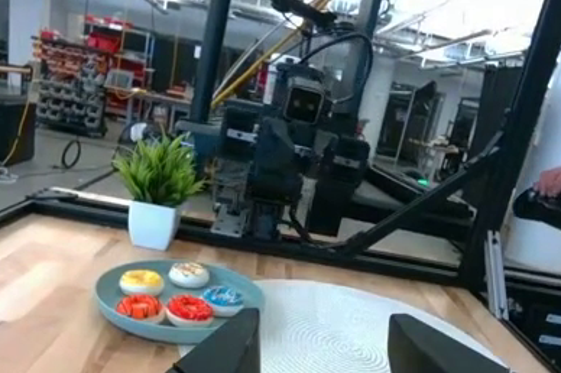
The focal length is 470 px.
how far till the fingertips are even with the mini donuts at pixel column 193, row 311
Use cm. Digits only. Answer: 27.0
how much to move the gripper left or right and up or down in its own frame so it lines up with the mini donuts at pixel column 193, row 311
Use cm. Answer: left 9.5 / down 13.4
